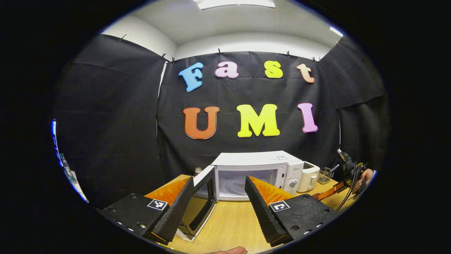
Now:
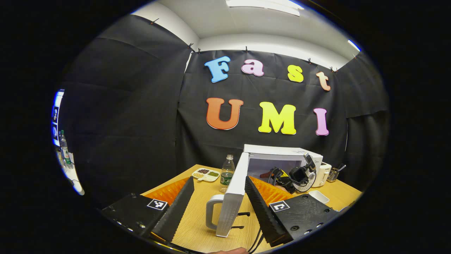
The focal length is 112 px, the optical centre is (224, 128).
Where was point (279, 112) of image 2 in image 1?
[258, 113]
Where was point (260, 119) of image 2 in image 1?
[239, 124]
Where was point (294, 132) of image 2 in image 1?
[277, 132]
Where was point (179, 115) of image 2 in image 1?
[159, 129]
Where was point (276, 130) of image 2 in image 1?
[257, 133]
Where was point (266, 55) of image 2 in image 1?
[240, 54]
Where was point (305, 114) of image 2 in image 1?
[288, 111]
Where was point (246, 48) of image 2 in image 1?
[219, 50]
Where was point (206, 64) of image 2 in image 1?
[180, 73]
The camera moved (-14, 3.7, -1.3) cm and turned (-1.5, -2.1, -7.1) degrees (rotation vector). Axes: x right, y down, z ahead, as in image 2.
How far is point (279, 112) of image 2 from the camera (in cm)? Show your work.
In image 1: (258, 113)
Lens distortion: too large to triangulate
Depth by eye ≈ 85.9 cm
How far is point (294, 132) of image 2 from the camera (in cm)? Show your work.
In image 1: (277, 132)
Lens distortion: too large to triangulate
Depth by eye ≈ 81.9 cm
